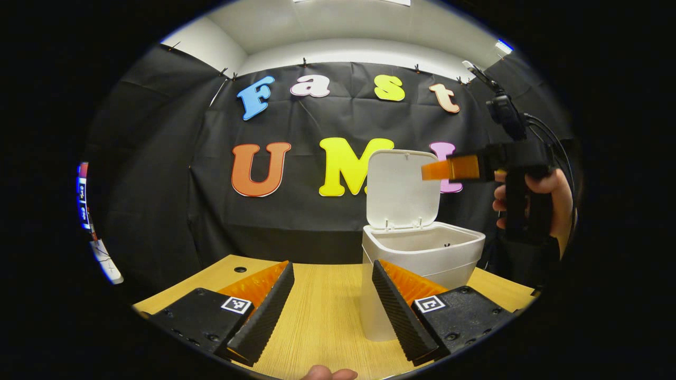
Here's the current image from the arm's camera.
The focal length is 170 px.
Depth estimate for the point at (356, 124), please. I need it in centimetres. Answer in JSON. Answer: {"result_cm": 73.2}
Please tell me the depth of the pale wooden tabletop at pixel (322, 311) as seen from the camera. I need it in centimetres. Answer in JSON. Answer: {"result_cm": 34.1}
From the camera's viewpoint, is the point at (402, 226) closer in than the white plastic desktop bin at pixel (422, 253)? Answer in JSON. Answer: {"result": false}
